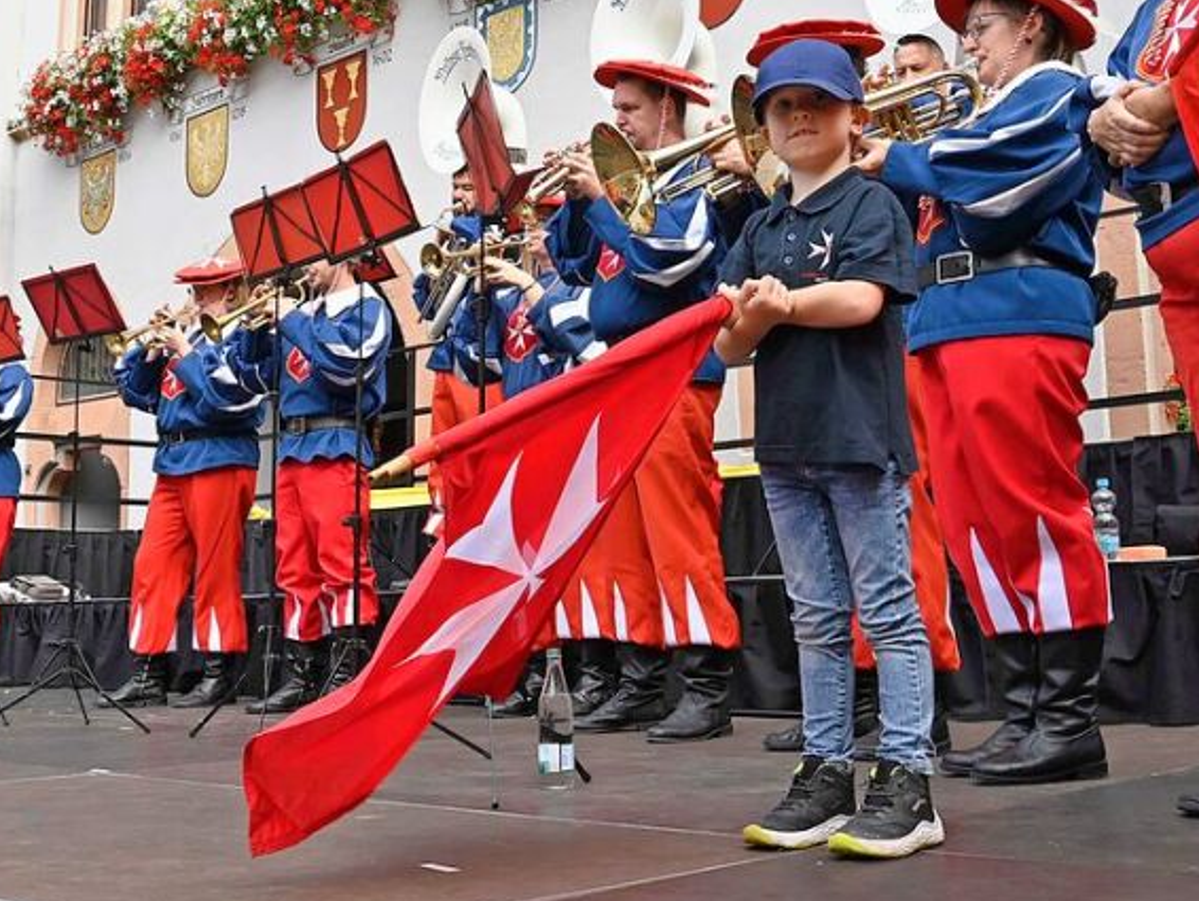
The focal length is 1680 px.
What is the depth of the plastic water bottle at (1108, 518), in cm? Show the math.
Endpoints: (1100, 476), (1111, 560)
Real size: about 36.2 cm
Apparent size = sqrt((1111 - 1100)^2 + (560 - 476)^2) = 85 px
Depth = focal length * real size / apparent size = 1680 * 36.2 / 85 = 715.5 cm
